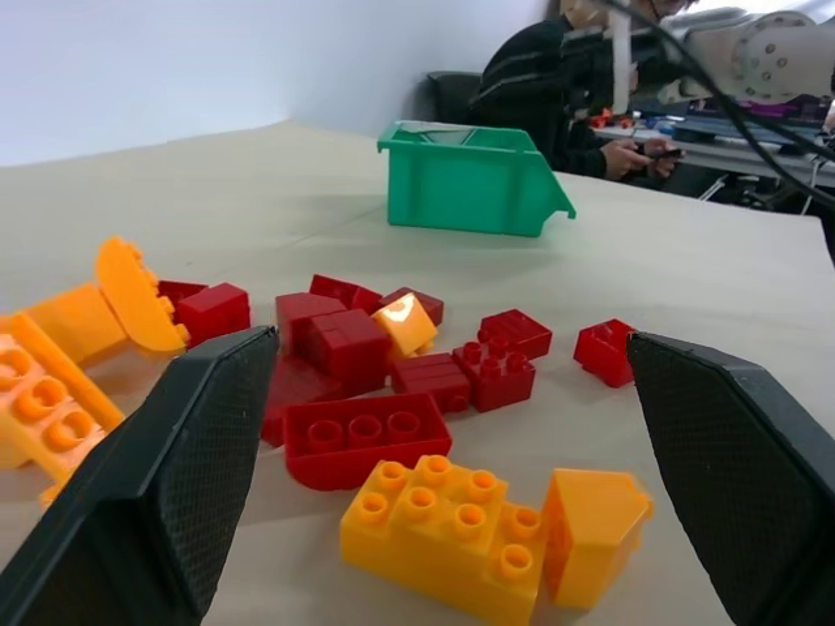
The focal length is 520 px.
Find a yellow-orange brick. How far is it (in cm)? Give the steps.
Position in the image: (436, 528)
Edge pixels: (359, 492), (541, 569)
Size in pixels = √((541 − 359)² + (569 − 492)²) = 198 px
True size ≈ 6.1 cm
Depth = focal length × true size / size in pixels = 520 × 6.1 / 198 = 16.0 cm
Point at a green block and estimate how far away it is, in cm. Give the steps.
Position in the image: (448, 189)
Edge pixels: (389, 172), (559, 186)
Size in pixels = √((559 − 389)² + (186 − 172)²) = 171 px
True size ≈ 14.8 cm
Depth = focal length × true size / size in pixels = 520 × 14.8 / 171 = 45.0 cm
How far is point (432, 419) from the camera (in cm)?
21.0
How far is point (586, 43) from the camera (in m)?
0.379
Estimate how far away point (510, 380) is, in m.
0.247
